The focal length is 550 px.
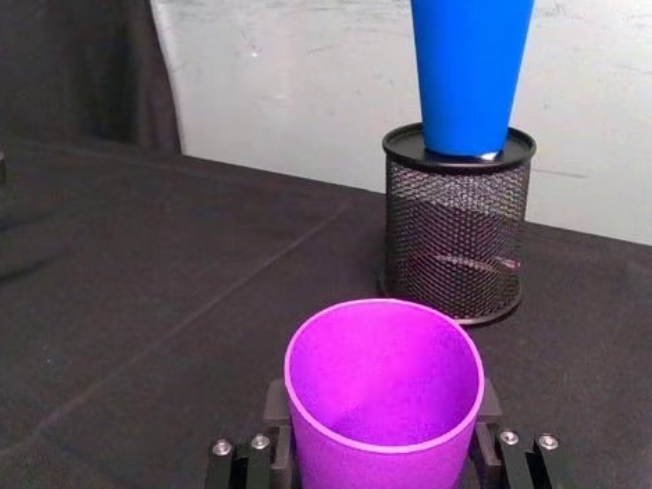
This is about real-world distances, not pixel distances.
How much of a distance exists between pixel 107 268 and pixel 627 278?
35.7cm

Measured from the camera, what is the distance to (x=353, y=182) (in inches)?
34.22

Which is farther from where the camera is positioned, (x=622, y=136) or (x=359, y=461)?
(x=622, y=136)

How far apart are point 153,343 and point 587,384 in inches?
9.07

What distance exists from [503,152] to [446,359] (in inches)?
6.78

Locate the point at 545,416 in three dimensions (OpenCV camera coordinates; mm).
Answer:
(101, 79, 251)

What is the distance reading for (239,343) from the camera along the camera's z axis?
0.311 meters

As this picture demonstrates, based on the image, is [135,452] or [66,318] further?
[66,318]

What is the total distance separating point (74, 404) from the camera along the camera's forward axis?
0.890ft

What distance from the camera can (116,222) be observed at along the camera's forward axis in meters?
0.469

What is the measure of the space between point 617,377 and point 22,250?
415mm

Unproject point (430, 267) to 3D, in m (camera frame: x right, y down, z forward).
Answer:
(0.058, 0.013, 0.305)

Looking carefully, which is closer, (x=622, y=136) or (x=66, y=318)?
(x=66, y=318)

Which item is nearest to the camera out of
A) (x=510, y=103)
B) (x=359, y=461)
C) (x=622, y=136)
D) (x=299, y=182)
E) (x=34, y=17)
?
(x=359, y=461)

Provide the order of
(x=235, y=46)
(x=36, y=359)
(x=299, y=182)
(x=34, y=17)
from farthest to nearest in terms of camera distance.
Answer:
(x=235, y=46)
(x=34, y=17)
(x=299, y=182)
(x=36, y=359)

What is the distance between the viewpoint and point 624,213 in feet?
2.133

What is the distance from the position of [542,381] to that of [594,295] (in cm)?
9.8

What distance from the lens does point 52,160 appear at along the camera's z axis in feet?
2.090

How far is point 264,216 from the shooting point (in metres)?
0.469

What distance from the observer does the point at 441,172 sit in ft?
0.907

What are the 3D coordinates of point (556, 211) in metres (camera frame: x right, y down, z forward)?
(0.299, -0.042, 0.699)

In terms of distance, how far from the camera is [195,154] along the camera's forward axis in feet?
3.490

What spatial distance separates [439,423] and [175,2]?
0.945m
